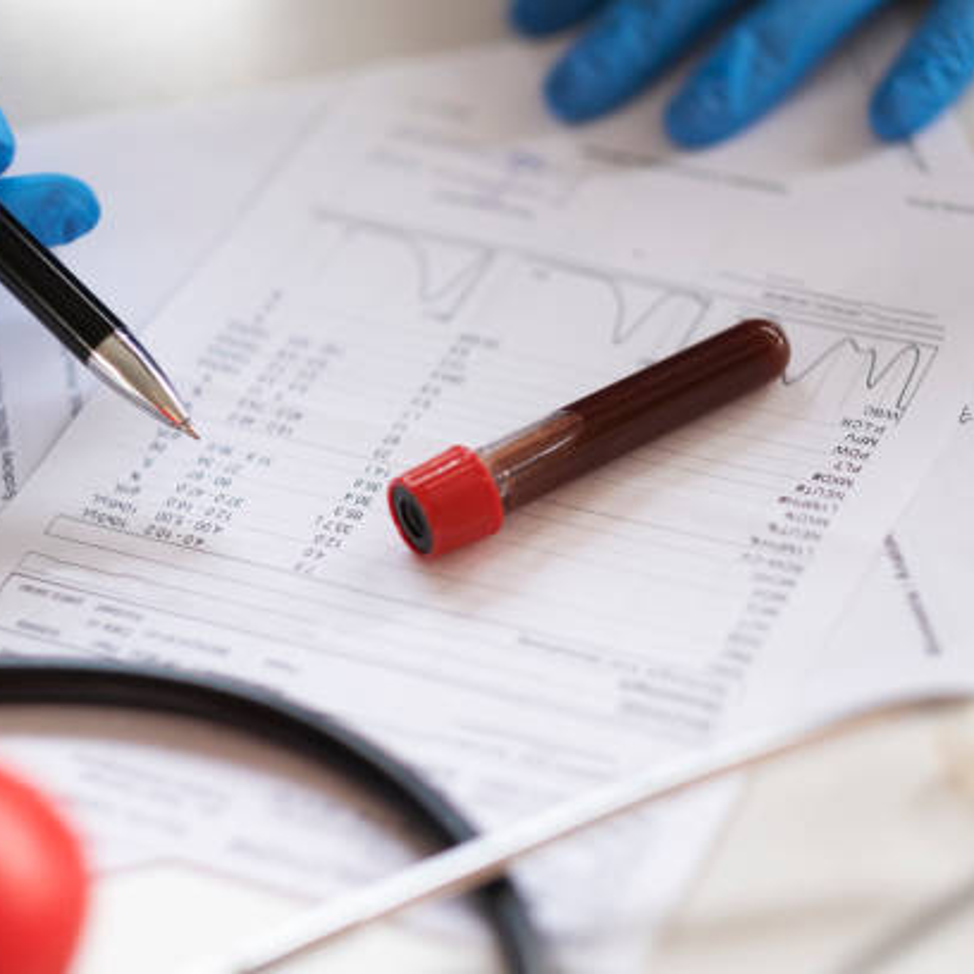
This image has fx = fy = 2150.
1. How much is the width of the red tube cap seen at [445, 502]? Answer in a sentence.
Edge to edge, the red tube cap seen at [445, 502] spans 16 millimetres.
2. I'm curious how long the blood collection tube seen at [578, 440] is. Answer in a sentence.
The longest visible dimension of the blood collection tube seen at [578, 440] is 80 millimetres.
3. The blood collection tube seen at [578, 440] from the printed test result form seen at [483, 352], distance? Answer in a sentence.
Measured in 3D, the distance from the blood collection tube seen at [578, 440] to the printed test result form seen at [483, 352] is 45 millimetres.
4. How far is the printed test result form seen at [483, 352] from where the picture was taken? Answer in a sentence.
Looking through the camera, the printed test result form seen at [483, 352] is about 435 millimetres away.
